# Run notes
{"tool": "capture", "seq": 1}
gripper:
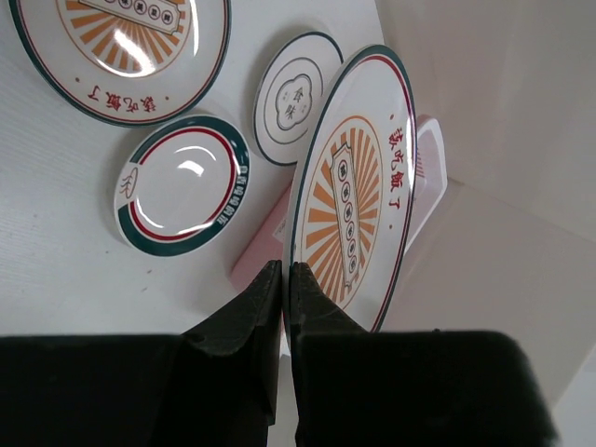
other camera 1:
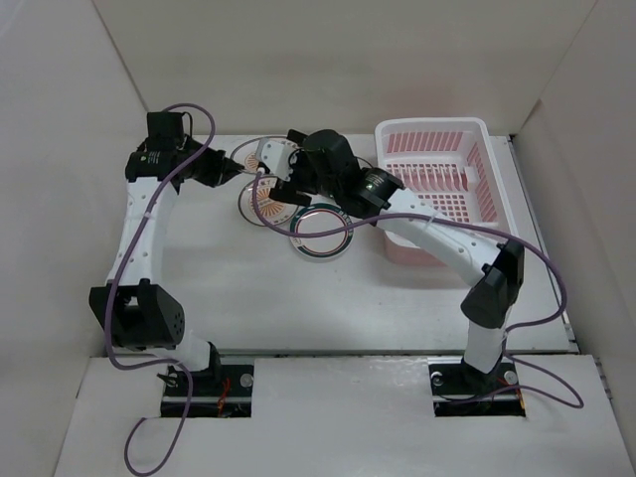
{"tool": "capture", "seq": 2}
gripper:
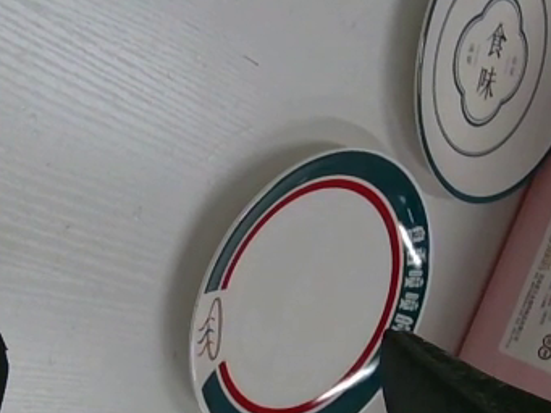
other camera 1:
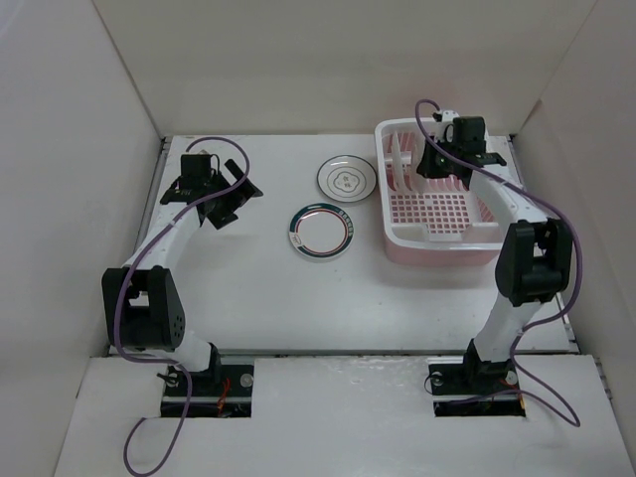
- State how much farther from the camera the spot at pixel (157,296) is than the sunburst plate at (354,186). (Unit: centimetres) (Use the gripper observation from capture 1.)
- 30cm.
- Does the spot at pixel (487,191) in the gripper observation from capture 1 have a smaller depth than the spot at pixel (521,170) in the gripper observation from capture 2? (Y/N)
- N.
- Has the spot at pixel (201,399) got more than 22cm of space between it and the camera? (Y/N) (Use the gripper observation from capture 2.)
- Y.
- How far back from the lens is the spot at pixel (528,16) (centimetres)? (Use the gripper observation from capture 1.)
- 42cm.
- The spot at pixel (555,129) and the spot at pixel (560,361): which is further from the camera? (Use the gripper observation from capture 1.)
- The spot at pixel (560,361).
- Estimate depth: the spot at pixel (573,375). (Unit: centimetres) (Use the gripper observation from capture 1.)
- 75cm.
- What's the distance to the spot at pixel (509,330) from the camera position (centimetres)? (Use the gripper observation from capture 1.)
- 82cm.
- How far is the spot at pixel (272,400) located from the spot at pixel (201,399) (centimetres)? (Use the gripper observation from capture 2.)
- 6cm.
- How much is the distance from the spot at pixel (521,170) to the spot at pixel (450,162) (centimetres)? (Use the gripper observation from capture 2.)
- 7cm.
